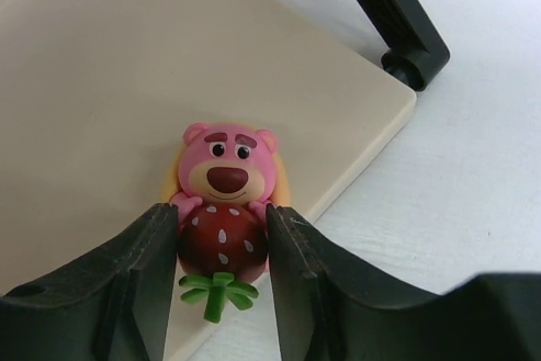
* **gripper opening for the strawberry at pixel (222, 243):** 27 mm
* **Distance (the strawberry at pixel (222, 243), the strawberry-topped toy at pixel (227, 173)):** 24 mm
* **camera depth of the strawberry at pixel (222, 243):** 132 mm
